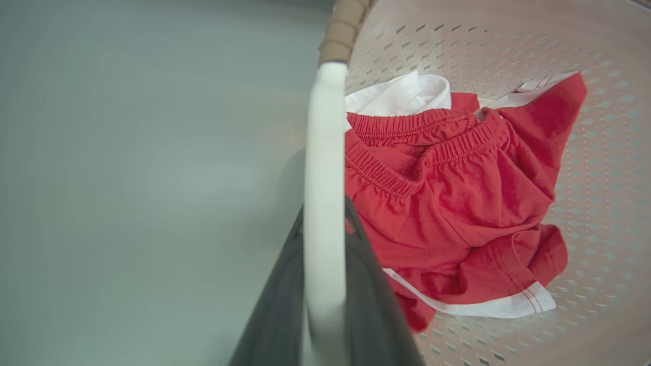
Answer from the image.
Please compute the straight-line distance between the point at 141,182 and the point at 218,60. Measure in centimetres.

11.8 centimetres

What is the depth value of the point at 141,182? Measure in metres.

0.195 metres

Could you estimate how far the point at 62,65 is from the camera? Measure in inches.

6.9 inches

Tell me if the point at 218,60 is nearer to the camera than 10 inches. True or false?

true

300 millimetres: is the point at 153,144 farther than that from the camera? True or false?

false

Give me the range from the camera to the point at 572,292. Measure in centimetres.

21.3 centimetres

